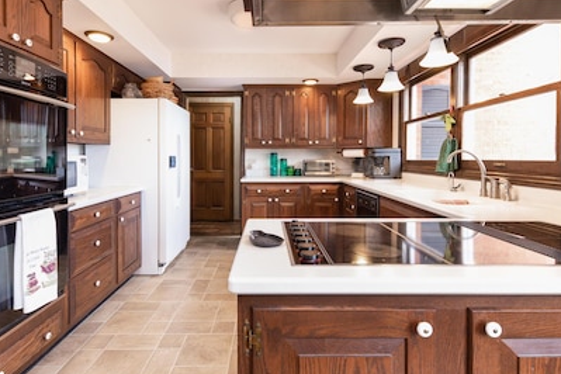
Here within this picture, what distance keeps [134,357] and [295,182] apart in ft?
9.08

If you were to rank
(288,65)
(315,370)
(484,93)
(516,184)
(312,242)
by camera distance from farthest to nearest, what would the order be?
(288,65), (484,93), (516,184), (312,242), (315,370)

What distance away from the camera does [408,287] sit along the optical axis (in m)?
0.81

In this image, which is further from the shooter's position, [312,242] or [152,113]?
[152,113]

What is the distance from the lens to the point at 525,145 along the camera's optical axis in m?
2.43

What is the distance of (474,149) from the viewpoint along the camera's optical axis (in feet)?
9.71

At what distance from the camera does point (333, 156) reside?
511cm

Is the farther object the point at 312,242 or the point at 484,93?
the point at 484,93

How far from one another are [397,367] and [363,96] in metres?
3.12

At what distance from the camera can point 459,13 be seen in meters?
1.32

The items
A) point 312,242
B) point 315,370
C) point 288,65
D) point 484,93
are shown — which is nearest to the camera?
point 315,370

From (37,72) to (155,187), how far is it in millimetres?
1837

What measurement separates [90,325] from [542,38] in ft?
11.2

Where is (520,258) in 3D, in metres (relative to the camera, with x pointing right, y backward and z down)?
(0.62, -0.98, 0.18)

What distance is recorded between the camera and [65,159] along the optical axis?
6.81ft

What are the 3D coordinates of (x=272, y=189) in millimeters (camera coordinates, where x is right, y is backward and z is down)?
(-116, -4472, 18)

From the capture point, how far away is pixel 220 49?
4.12m

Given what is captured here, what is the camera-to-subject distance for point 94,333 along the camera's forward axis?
2361mm

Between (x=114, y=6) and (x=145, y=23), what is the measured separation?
67cm

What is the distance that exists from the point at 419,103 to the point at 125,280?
11.4 feet

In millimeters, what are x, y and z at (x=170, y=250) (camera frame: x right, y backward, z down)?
(-1139, -3724, 653)

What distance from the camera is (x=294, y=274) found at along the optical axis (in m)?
0.82
